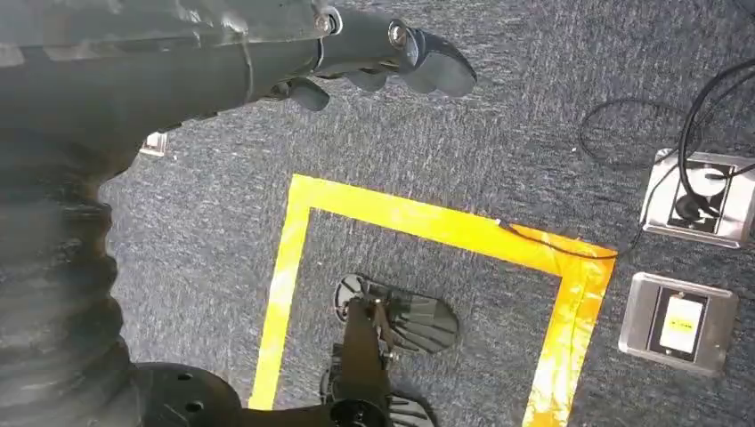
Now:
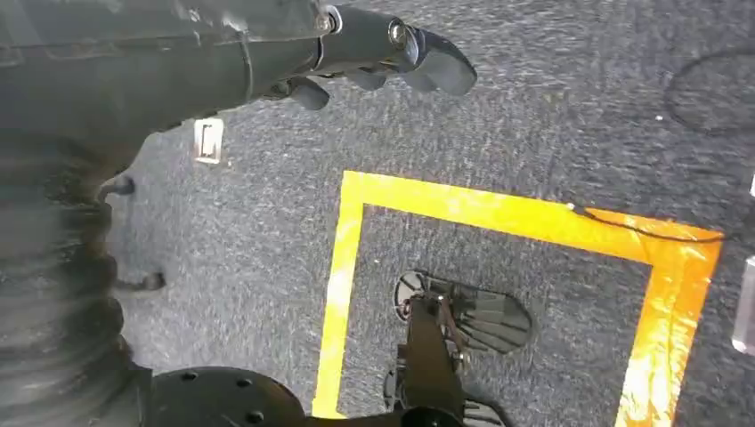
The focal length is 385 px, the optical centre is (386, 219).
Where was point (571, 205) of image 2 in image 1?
[498, 221]
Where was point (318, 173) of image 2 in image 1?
[267, 174]
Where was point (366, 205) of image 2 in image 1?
[312, 209]
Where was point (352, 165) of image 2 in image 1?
[301, 169]
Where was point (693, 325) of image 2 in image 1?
[590, 329]
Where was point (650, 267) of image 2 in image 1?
[560, 278]
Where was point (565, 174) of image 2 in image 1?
[495, 193]
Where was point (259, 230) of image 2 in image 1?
[203, 227]
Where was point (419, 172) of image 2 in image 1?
[365, 180]
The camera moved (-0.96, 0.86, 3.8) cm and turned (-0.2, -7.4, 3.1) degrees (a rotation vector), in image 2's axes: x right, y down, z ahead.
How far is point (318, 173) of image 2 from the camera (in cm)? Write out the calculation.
In image 1: (267, 174)
Lens distortion: small
Without the rotation = (267, 174) rotated by (0.2, 7.4, -3.1) degrees = (317, 179)
Parallax in y = 179 − 173 = 6 px, too small to triangulate
Depth ≈ 80.2 cm
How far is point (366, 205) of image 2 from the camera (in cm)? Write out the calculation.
In image 1: (312, 209)
Lens distortion: small
Without the rotation = (312, 209) rotated by (0.2, 7.4, -3.1) degrees = (362, 210)
Parallax in y = 210 − 205 = 5 px, too small to triangulate
Depth ≈ 74.6 cm
